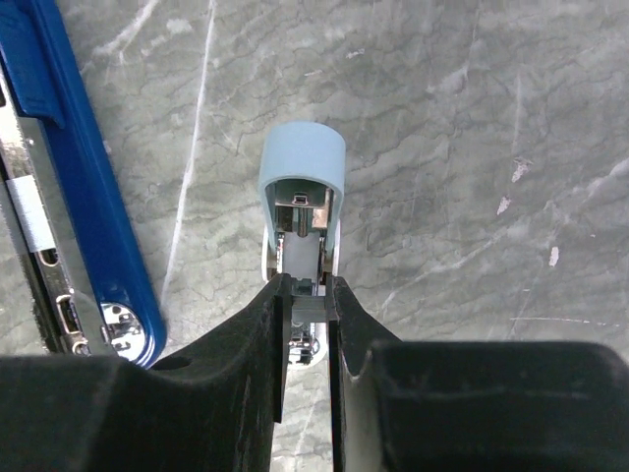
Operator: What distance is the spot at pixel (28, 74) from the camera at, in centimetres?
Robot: Approximately 14.6 centimetres
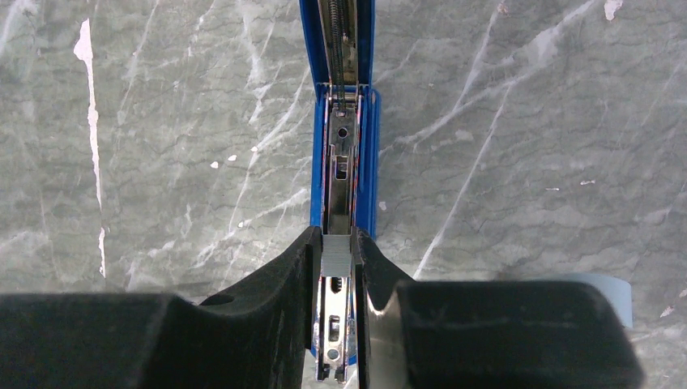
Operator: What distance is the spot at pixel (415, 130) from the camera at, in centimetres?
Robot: Approximately 17.9 centimetres
